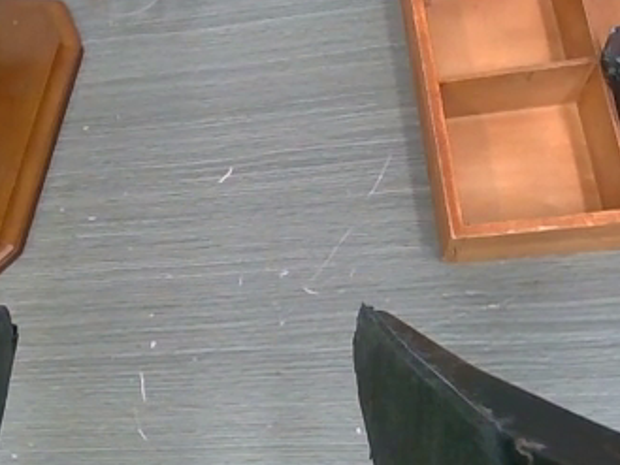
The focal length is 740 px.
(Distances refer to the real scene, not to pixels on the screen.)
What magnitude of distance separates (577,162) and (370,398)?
1.094ft

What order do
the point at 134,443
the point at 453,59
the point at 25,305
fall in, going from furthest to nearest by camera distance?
the point at 453,59 → the point at 25,305 → the point at 134,443

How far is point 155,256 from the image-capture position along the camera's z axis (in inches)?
17.33

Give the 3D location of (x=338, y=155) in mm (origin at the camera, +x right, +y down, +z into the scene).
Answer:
(16, -46, 454)

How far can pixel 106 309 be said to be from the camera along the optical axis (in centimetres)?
43.1

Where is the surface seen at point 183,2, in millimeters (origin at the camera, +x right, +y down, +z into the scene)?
(-86, -156, 497)

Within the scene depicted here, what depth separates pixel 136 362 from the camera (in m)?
0.420

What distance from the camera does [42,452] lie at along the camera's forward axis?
406mm

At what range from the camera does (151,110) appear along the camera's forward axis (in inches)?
18.58

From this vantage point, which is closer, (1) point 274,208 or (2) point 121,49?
(1) point 274,208

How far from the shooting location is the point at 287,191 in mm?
449

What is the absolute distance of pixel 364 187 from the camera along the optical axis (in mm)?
446

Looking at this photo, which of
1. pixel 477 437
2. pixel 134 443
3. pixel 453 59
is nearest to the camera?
pixel 477 437

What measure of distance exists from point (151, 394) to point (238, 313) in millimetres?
68

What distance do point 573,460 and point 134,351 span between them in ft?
1.220

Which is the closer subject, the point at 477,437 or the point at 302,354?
the point at 477,437

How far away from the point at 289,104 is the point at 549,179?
15.6cm

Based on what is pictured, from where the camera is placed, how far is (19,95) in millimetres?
466

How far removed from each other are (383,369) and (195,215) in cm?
32.7

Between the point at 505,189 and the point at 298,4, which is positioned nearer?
the point at 505,189

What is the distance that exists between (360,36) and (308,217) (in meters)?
0.125

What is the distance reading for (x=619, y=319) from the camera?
0.414 metres

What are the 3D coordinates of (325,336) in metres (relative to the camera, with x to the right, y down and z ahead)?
(0.007, 0.058, 0.419)
